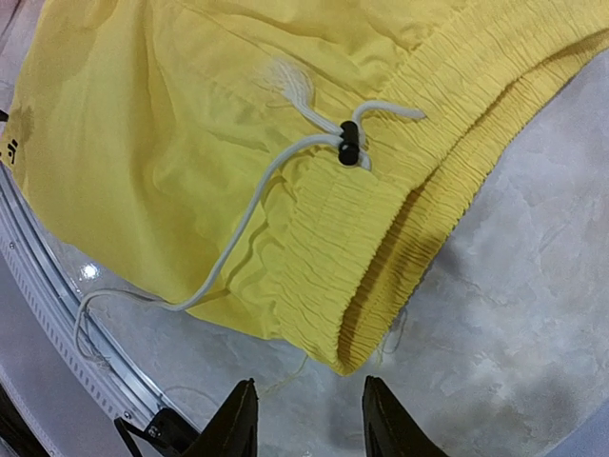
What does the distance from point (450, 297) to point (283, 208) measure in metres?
0.108

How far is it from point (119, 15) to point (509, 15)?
26.9cm

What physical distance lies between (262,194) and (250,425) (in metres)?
0.119

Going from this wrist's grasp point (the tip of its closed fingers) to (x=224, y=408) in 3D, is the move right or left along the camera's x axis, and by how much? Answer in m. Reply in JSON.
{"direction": "left", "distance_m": 0.023}

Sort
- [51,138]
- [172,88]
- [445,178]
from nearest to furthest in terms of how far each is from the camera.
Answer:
[445,178], [172,88], [51,138]

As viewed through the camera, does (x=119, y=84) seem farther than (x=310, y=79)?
Yes

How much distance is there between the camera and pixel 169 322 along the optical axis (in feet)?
0.775

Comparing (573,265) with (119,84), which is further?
(119,84)

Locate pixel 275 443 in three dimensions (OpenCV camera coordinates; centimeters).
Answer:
(-2.5, 17.4, 22.2)

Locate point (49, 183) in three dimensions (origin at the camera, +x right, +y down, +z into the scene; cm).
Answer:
(-21.9, -3.8, 21.6)

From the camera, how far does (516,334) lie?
0.162 metres

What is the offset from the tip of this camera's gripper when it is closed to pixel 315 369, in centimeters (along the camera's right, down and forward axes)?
(0.5, 4.2, 10.9)

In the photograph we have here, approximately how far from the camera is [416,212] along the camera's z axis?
0.509ft

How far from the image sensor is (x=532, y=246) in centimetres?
15.4

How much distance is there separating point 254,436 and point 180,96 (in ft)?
0.608

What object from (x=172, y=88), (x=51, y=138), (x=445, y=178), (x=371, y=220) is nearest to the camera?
(x=371, y=220)

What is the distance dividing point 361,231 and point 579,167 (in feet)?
0.459

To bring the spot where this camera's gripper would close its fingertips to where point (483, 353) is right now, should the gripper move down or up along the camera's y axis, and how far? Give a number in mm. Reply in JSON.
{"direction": "down", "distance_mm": 25}

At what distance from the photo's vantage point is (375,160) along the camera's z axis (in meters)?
0.150

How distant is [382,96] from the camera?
15.3cm

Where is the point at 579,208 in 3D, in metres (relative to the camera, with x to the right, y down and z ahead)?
(0.159, -0.011, 0.142)

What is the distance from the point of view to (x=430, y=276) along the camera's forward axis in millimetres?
174

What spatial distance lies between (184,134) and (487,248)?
0.191 m

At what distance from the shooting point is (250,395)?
0.086 m

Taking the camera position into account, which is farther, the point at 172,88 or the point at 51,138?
the point at 51,138

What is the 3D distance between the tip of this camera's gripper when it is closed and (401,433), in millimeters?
38

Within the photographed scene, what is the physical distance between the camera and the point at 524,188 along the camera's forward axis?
15.2 cm
